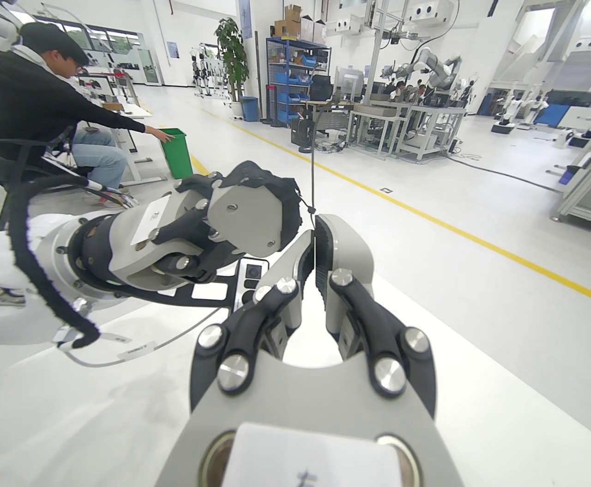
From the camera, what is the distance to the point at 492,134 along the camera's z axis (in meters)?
5.461

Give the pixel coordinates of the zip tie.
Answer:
(313, 175)

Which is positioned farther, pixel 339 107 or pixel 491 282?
pixel 339 107

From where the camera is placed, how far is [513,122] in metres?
5.482

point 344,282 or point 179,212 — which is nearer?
point 344,282

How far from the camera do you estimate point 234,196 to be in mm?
107

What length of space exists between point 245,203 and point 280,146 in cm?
385.4

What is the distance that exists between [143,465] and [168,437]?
0.091 ft

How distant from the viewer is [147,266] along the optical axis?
0.429 ft

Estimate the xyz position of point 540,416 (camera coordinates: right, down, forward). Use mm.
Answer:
(312, 260, 278)

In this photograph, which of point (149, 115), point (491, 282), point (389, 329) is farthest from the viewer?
point (149, 115)

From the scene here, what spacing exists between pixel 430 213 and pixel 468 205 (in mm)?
592

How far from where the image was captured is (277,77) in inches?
172.45

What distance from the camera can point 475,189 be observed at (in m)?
2.701

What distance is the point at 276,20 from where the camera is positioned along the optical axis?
13.050ft

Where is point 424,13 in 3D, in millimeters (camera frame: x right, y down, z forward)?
(2083, -4039, 3862)

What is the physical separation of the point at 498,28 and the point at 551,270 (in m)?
5.886

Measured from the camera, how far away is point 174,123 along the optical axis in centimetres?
401.4
